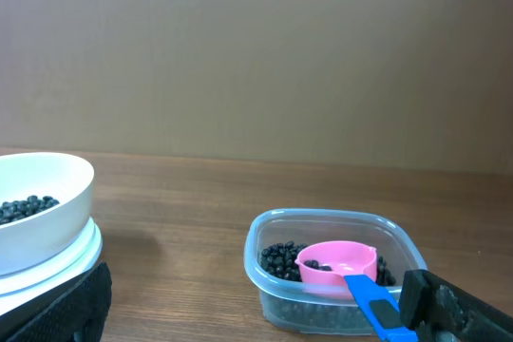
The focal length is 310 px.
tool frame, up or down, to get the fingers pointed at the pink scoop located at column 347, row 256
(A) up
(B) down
(B) down
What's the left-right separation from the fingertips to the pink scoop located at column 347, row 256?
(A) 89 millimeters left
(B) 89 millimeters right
(B) 89 millimeters right
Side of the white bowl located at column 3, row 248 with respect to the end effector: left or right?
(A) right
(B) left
(B) left
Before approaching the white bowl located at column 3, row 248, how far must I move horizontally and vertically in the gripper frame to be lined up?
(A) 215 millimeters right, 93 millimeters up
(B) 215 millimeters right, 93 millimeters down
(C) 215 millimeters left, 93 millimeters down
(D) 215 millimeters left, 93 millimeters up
(C) 215 millimeters left, 93 millimeters down
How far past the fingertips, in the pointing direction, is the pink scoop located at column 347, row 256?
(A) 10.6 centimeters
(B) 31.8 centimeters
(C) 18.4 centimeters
(C) 18.4 centimeters
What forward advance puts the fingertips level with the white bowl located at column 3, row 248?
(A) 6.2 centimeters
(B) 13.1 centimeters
(B) 13.1 centimeters
